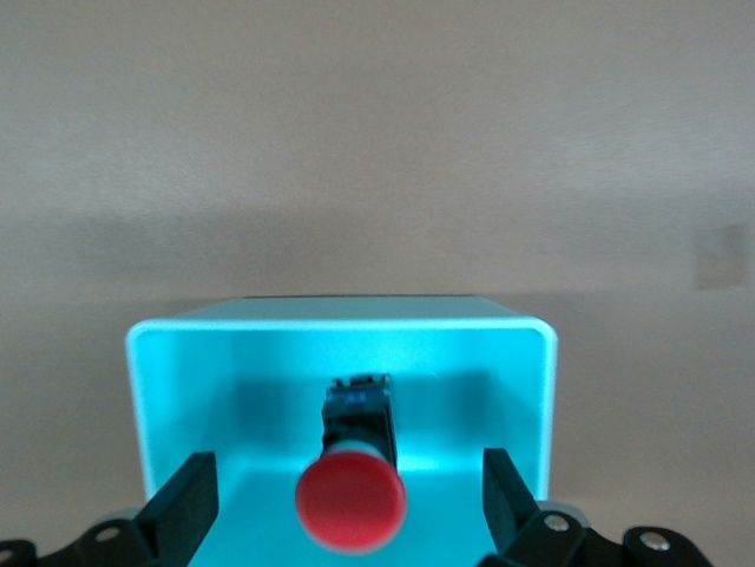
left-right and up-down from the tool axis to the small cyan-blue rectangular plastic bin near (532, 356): 6.5 cm to the right, 3.8 cm up
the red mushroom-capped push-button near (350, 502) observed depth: 15.3 cm
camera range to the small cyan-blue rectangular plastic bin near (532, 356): 16.4 cm
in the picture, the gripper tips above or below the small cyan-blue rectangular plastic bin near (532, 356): below
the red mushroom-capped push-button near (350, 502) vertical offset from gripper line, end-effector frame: 0.8 cm down
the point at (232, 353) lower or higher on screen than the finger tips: higher
